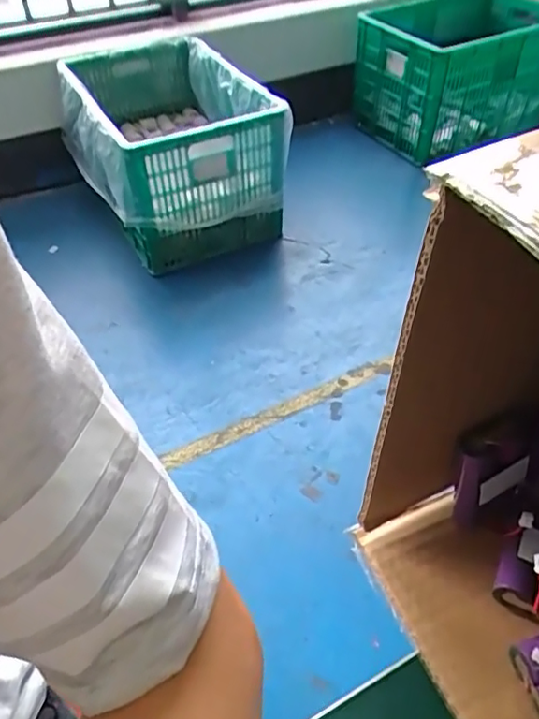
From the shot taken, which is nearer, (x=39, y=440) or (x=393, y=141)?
(x=39, y=440)

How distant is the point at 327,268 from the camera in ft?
5.452

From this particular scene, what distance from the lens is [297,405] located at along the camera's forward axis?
130.4cm

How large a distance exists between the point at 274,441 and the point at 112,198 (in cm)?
77.6

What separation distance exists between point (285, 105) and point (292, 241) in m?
0.405

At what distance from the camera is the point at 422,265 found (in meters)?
0.182

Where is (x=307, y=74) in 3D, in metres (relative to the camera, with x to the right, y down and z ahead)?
(0.161, -1.211, 2.403)

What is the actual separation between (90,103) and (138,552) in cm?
157.6

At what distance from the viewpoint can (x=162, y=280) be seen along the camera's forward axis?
166.6cm

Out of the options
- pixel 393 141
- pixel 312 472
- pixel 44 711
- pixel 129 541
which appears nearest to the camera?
pixel 129 541

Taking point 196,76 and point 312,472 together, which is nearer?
point 312,472

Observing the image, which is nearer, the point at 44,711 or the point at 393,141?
the point at 44,711

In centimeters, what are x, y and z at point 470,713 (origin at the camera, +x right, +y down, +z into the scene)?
(9.0, 15.8, 25.3)

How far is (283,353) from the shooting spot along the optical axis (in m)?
1.456

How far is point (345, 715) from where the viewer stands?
25.9 cm

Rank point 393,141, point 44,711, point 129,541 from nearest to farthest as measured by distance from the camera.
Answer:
point 129,541
point 44,711
point 393,141

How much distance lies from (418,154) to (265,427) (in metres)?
1.256

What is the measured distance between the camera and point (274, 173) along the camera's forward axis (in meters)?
1.576

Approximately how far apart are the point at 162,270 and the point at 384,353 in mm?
670

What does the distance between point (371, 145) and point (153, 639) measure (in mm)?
2110

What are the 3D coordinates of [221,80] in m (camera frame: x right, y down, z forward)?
(-0.142, -0.819, 1.664)

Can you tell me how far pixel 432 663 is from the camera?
10.54 inches

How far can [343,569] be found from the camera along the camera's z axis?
1.086 m
